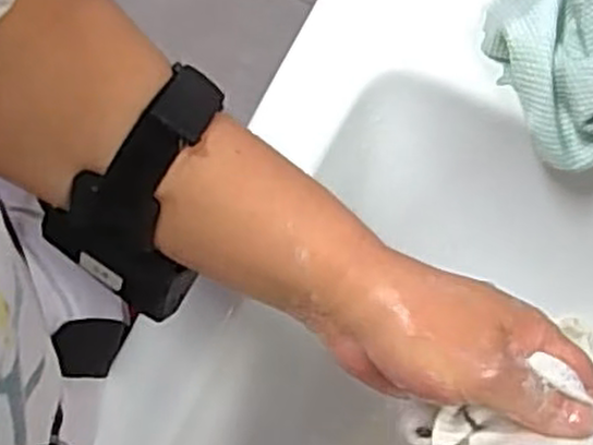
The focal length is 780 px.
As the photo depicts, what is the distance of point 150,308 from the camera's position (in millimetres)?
383

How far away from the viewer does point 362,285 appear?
32.3cm

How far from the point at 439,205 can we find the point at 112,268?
258 mm

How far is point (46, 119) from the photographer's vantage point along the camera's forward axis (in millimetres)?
316

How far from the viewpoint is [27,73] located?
1.033 ft

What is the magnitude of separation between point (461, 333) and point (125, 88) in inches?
6.60

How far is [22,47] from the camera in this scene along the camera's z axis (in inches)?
12.40

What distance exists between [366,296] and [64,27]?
0.160 m

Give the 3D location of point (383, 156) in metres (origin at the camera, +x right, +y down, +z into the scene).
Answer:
(0.061, -0.045, 0.535)

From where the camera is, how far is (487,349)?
31.1cm

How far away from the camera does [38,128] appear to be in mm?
318

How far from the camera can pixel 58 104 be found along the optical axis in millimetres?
317

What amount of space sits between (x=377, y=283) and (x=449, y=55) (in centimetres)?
23.4

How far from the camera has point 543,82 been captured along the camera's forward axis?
1.524 feet

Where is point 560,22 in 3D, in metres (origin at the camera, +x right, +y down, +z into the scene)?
(0.172, -0.130, 0.489)

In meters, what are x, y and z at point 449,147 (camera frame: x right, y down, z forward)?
(0.105, -0.051, 0.521)
